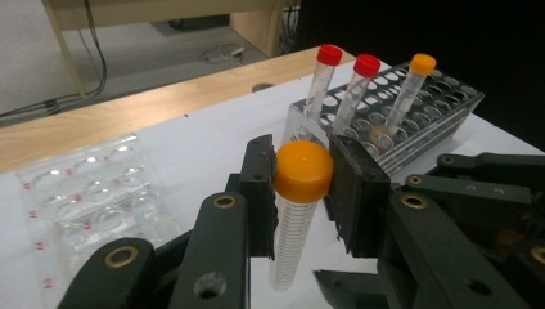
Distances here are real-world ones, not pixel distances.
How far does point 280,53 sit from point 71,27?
1198 millimetres

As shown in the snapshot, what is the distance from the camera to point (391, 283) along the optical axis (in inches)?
2.62

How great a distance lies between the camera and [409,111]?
298mm

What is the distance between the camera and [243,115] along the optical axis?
1.224ft

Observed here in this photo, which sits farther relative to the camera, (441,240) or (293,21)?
(293,21)

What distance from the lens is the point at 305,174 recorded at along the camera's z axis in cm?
8.9

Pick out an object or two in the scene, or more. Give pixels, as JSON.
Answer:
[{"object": "orange-capped clear graduated tube", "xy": [292, 213]}]

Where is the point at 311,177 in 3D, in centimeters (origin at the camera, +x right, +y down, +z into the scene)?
(1.3, 0.7, 8.9)

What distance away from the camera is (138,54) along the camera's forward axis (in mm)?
1760

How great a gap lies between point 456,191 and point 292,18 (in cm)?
197.0

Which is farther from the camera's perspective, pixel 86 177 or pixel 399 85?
pixel 399 85

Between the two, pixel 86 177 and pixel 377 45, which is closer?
pixel 86 177

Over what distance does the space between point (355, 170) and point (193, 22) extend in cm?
247.7

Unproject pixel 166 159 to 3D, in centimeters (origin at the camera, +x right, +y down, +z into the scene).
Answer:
(-11.3, 0.6, 30.2)

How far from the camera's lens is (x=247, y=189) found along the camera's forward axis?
2.97 inches

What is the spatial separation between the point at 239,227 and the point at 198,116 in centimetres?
31.6

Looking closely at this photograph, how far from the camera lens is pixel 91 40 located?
5.756 feet

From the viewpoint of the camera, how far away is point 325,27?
4.433ft
